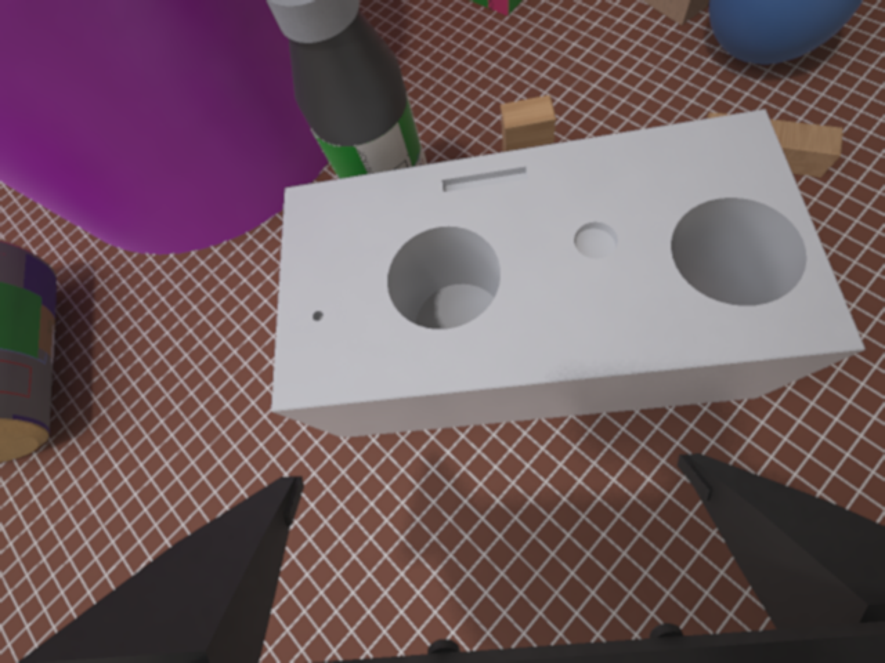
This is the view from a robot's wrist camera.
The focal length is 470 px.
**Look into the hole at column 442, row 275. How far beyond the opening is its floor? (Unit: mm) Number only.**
53

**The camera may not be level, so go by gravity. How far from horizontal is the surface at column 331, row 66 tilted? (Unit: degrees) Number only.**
70

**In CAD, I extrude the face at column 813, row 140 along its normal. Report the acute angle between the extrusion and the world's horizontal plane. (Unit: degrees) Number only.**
90

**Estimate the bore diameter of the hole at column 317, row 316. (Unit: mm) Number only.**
5

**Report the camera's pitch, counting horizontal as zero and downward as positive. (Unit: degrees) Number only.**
68

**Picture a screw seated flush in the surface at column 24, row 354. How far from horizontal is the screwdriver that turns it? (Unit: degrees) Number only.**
0

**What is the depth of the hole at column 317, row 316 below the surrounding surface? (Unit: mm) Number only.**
5

